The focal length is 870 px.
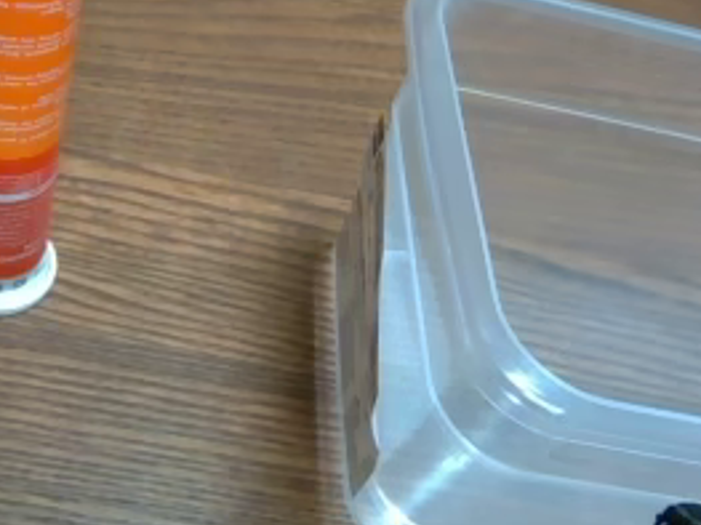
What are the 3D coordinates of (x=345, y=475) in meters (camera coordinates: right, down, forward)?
(-0.002, 0.059, 0.244)

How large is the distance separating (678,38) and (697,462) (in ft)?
0.414

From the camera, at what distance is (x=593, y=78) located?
0.253 metres

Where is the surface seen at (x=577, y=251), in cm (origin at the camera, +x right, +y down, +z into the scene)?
(8.2, -0.4, 33.4)

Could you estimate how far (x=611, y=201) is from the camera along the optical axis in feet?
1.047

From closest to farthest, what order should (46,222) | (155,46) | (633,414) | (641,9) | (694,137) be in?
(633,414) → (46,222) → (694,137) → (155,46) → (641,9)

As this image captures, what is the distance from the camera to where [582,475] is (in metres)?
0.184

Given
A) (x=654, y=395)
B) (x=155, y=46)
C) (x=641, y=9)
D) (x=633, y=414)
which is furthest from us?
(x=641, y=9)

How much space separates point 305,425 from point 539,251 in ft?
0.406

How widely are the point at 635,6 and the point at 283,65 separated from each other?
22.0cm

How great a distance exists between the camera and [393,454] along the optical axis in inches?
7.97

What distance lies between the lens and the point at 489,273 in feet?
0.544

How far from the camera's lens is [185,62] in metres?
0.325

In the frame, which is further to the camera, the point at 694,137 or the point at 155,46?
the point at 155,46

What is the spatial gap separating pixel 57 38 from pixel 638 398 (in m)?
0.219

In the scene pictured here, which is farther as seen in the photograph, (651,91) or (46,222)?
(651,91)

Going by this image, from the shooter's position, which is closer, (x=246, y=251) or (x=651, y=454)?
(x=651, y=454)

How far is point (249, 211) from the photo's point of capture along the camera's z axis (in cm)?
29.0

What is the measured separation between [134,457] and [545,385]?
0.378 feet

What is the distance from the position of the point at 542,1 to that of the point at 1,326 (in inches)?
6.68

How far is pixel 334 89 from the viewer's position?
34.5 centimetres

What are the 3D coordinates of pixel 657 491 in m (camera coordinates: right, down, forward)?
(0.063, 0.048, 0.192)

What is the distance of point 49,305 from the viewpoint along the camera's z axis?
0.792 feet
